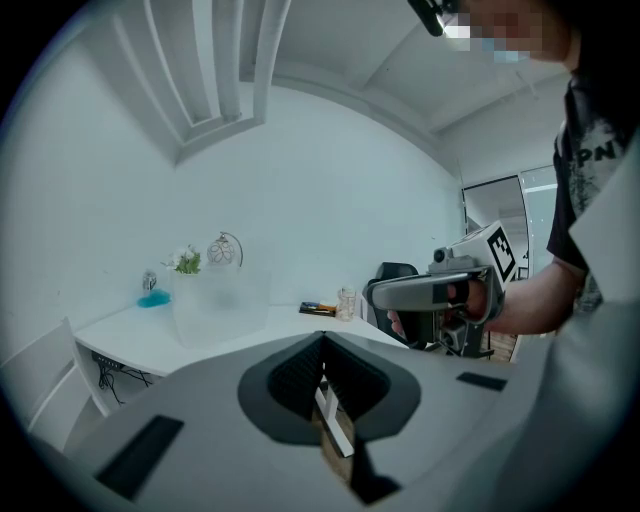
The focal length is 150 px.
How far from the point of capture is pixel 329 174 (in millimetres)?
999

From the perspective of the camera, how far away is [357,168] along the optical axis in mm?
1080

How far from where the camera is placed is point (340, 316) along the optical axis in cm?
75.5

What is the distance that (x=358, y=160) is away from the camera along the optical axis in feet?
3.555

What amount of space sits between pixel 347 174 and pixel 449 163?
2029 millimetres

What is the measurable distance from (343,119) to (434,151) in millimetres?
1511

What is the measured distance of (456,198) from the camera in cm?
165.7

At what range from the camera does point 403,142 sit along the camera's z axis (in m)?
1.294

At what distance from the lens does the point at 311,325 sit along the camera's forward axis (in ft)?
2.164

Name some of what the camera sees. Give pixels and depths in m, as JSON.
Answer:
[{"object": "flowers", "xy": [184, 260], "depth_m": 0.415}]

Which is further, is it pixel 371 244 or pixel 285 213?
pixel 371 244

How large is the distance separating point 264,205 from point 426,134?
99.28 inches

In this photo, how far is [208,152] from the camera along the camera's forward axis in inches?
28.57

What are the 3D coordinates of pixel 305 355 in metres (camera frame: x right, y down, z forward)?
(-0.009, 0.060, 0.081)

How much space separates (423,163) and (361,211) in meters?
1.209

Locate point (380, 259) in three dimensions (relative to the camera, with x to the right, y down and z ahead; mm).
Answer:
(469, 26, 1141)

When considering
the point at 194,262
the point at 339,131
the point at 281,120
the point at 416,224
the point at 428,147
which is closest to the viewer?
the point at 194,262

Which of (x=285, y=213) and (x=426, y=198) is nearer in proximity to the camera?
(x=285, y=213)
